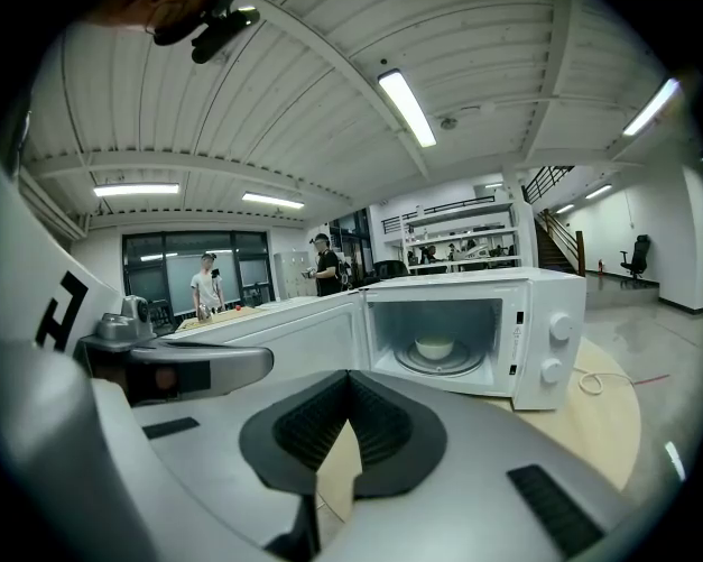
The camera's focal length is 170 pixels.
<question>how far away is the spot at 469,392 from the spot at 499,228
a. 3.16 m b. 1.67 m</question>
<answer>a.</answer>
<question>Depth ordering question: the spot at 499,228 in front of the spot at 388,338 relative to the camera?
a. Yes b. No</question>
<answer>b.</answer>
<question>From this vantage point, how far off is the spot at 378,251?
a. 11.20 m b. 22.97 m c. 2.66 m d. 5.46 m</question>
<answer>d.</answer>
<question>Which sits closer to the camera, the spot at 469,392 or the spot at 199,219, in this frame?
a. the spot at 199,219 b. the spot at 469,392</question>
<answer>b.</answer>
<question>Camera-to-spot at 351,146 range?
a. 0.78 m b. 2.18 m c. 1.31 m d. 3.65 m</question>
<answer>b.</answer>
<question>does the camera sit more than 2.5 m from the spot at 382,239
a. Yes b. No</question>
<answer>a.</answer>
